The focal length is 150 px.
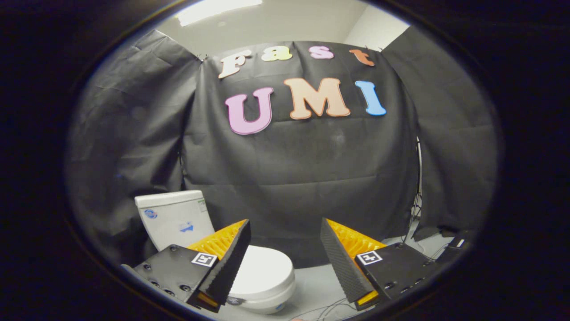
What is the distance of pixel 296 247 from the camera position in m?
0.72

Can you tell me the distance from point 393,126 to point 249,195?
961 millimetres

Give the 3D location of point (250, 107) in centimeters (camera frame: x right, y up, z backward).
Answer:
(-22.1, 38.7, -75.2)

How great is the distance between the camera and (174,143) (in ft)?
2.21

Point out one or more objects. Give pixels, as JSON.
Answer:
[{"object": "closed white lid", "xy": [265, 272]}, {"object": "pale floor", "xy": [320, 285]}]

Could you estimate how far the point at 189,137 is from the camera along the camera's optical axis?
765 mm

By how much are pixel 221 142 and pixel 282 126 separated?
36.8cm

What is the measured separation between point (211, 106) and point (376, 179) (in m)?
1.12

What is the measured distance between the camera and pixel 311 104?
2.359 ft

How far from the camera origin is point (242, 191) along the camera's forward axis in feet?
2.46

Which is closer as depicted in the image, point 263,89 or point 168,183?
point 168,183

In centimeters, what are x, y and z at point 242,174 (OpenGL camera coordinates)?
(-24.7, -4.8, -75.3)

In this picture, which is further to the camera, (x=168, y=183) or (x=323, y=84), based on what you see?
(x=323, y=84)

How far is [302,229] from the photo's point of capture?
2.350 feet

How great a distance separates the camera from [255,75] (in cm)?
74.7

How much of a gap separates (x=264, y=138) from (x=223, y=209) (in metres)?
0.52

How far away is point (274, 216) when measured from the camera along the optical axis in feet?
2.39
